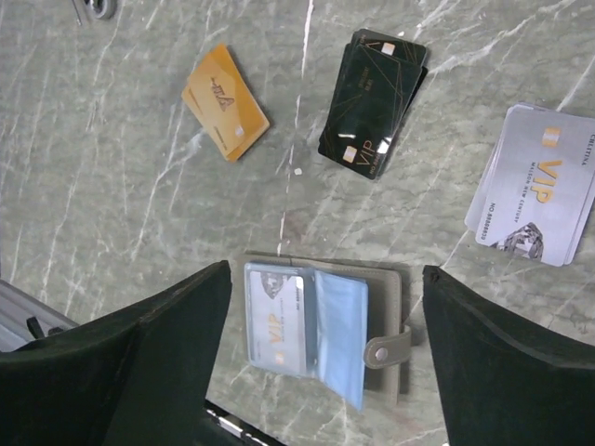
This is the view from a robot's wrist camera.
- Using column numbers that increase to the right, is the column of the silver-grey VIP card at <552, 141> the smaller number compared with the black card at <382, 78>? Answer in JSON.
- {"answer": "no"}
- Which border of the image, left or right, is nearer to the silver-grey VIP card at <552, 141>? Answer in JSON.
- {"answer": "right"}
